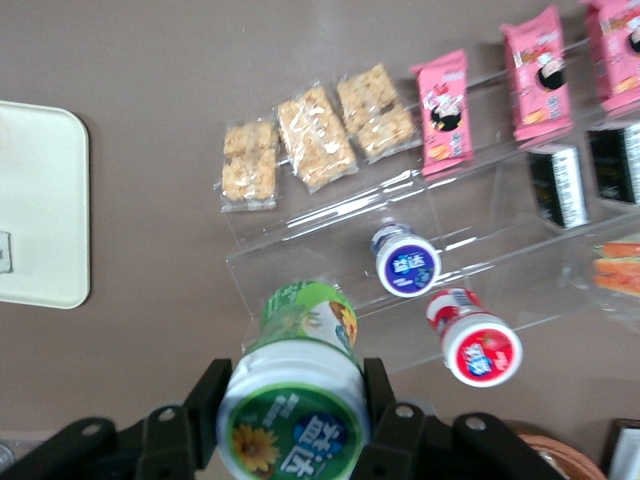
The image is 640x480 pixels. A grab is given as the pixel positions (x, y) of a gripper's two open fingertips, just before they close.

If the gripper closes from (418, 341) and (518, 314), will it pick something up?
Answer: Yes

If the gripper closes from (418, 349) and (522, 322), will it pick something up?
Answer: Yes

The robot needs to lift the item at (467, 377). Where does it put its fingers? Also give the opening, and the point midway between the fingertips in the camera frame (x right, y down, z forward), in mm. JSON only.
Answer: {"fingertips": [[432, 362], [510, 310]], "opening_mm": 77, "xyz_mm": [122, 80, 319]}

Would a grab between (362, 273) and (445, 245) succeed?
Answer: Yes

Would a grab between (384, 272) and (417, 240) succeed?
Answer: No

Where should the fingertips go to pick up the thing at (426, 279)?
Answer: [[370, 280], [437, 236]]

